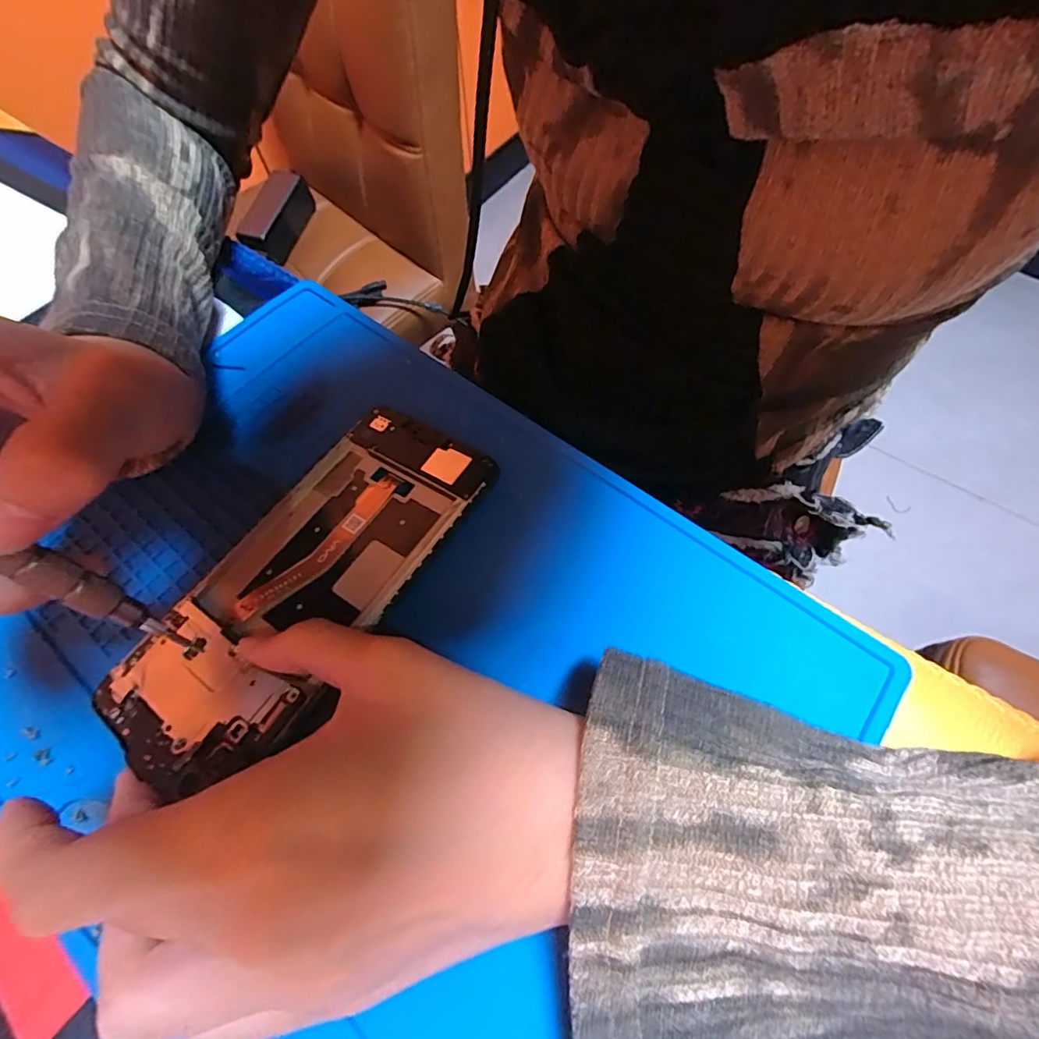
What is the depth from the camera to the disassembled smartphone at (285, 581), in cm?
18.4
